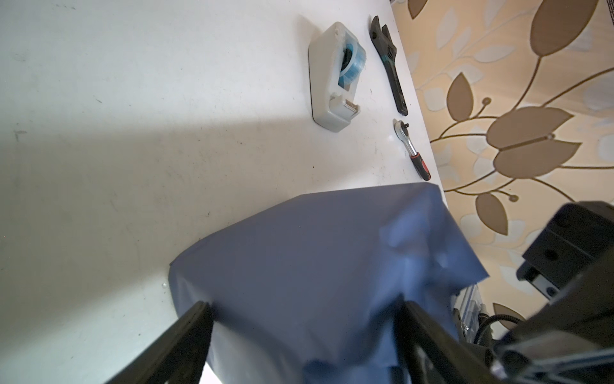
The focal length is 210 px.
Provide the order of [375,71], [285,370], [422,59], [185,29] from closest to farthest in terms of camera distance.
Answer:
[285,370] → [185,29] → [375,71] → [422,59]

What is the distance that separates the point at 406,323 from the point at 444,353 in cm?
2.2

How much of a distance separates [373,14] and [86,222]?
58.9cm

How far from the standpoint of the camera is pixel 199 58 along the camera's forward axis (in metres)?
0.192

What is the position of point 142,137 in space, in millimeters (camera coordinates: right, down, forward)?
(-118, -36, 153)

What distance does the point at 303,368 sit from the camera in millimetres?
64

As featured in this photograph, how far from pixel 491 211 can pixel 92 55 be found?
774mm

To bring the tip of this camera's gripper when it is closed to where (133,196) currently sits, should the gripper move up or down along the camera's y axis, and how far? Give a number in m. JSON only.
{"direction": "up", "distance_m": 0.047}

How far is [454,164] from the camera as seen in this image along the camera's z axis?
0.599 meters

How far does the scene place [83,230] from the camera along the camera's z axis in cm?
12.7

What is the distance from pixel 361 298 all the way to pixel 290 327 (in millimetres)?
26

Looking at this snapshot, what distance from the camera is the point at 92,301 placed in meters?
0.124

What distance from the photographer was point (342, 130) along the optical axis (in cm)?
31.6

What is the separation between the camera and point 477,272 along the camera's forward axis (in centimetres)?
12.4

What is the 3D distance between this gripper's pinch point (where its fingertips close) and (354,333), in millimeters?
30

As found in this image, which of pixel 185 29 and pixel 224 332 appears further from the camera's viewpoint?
pixel 185 29

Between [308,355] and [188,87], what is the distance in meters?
0.200

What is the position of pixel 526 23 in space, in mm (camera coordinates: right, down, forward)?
(466, -333, 454)

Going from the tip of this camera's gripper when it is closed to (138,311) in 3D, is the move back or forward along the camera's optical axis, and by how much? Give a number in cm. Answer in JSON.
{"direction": "forward", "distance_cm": 4.2}

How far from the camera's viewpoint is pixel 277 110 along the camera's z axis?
0.790 ft

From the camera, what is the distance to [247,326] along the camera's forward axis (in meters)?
0.081

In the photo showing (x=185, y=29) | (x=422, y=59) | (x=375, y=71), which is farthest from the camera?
(x=422, y=59)

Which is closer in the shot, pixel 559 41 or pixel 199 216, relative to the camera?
pixel 199 216

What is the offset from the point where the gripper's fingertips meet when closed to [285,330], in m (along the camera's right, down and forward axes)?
(-0.006, -0.007, -0.022)

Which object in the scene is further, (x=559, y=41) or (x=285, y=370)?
(x=559, y=41)

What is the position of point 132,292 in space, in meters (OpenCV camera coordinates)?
(-0.111, 0.060, 0.136)

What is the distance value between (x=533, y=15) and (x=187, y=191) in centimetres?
71.7
